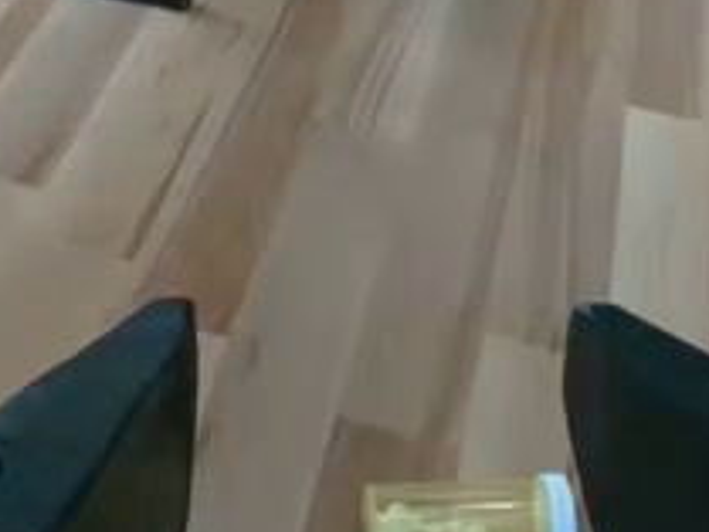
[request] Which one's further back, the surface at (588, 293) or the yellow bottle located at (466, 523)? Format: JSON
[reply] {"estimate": "surface at (588, 293)"}
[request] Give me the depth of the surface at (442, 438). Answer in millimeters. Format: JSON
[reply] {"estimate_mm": 385}
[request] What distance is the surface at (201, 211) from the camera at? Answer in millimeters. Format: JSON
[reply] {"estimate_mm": 437}
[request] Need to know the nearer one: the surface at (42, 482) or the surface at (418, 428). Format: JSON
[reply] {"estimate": "surface at (42, 482)"}
